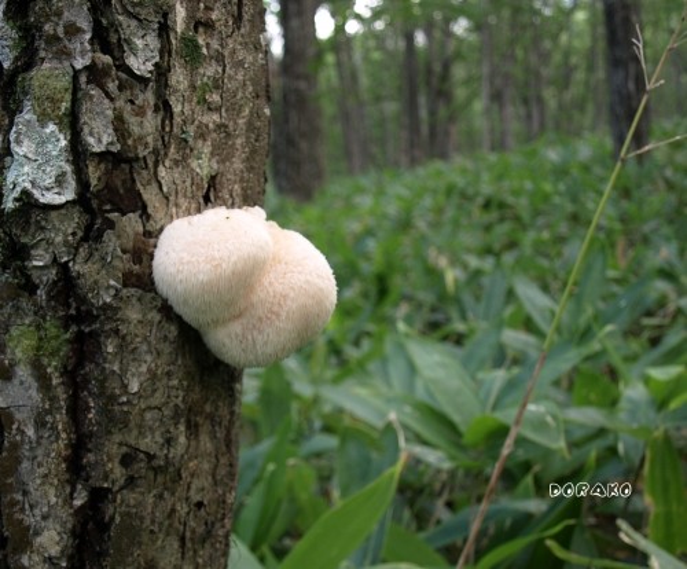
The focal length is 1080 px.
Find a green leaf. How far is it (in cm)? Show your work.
Location: (445, 380)
Edges: (417, 338), (471, 419)
Apparent size = √((471 − 417)² + (419 − 338)²) = 97 px
Actual size ≈ 13.1 cm
Depth = focal length × actual size ÷ apparent size = 1080 × 13.1 ÷ 97 = 145.9 cm
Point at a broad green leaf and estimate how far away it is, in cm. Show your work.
Location: (492, 518)
Edges: (422, 536), (550, 500)
Apparent size = √((550 − 422)² + (536 − 500)²) = 133 px
Actual size ≈ 15.7 cm
Depth = focal length × actual size ÷ apparent size = 1080 × 15.7 ÷ 133 = 127.5 cm
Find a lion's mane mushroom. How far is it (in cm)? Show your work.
Location: (245, 283)
Edges: (158, 239), (324, 325)
Apparent size = √((324 − 158)² + (325 − 239)²) = 187 px
Actual size ≈ 16.0 cm
Depth = focal length × actual size ÷ apparent size = 1080 × 16.0 ÷ 187 = 92.4 cm
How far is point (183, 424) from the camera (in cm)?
95.4
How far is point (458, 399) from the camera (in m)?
1.419
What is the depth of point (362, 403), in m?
1.459
